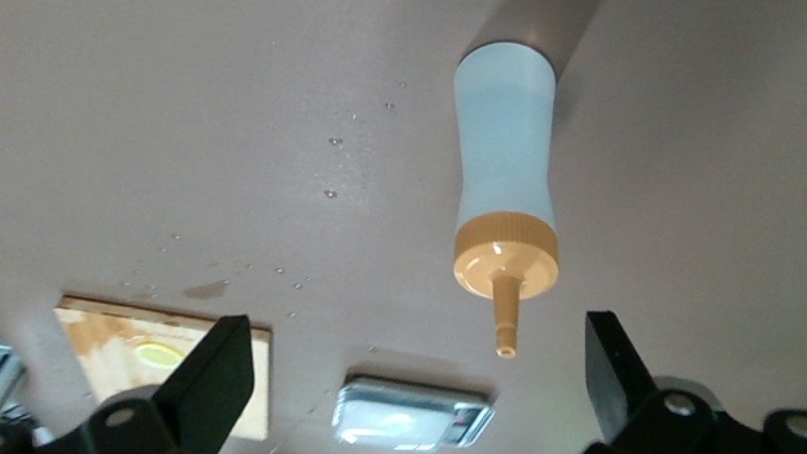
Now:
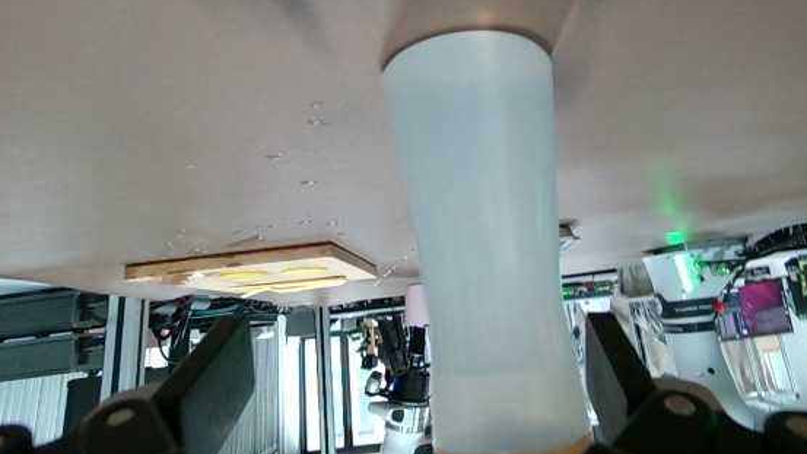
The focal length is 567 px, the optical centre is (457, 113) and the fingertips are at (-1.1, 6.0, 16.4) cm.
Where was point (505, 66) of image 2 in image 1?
[536, 82]
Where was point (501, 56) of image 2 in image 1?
[535, 72]
